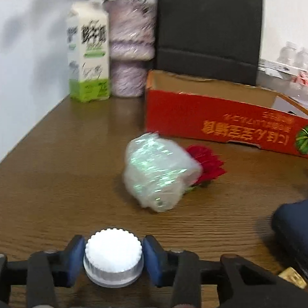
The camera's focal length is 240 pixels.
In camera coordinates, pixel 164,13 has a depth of 499 mm.
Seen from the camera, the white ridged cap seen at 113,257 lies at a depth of 127 mm.
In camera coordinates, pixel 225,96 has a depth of 563 mm.
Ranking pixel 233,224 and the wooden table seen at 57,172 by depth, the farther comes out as the wooden table seen at 57,172.
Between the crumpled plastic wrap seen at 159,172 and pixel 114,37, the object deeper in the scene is pixel 114,37.
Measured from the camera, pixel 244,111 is 349 mm away.
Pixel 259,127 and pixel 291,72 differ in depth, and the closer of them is pixel 259,127.
